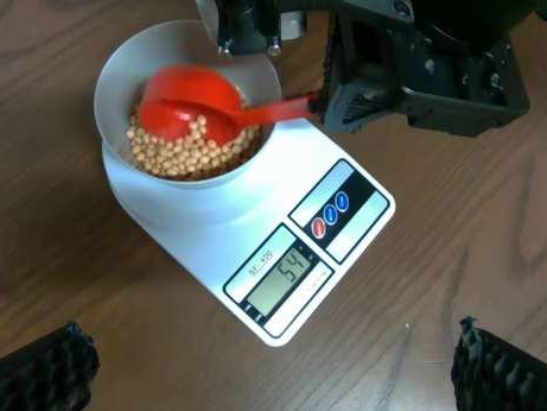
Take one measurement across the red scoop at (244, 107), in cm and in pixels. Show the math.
Physical size: about 10.6 cm
Edge pixels: (142, 98), (309, 113)
Size in the image = sqrt((309 - 142)^2 + (113 - 98)^2) = 168 px
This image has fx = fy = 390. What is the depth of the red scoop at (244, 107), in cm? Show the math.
Distance = focal length * physical size / size in the image = 390 * 10.6 / 168 = 24.6 cm
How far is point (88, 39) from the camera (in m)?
0.351
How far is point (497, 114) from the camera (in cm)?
15.4
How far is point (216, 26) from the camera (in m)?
0.148
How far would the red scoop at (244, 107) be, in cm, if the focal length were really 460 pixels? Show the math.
Distance = focal length * physical size / size in the image = 460 * 10.6 / 168 = 29.0 cm
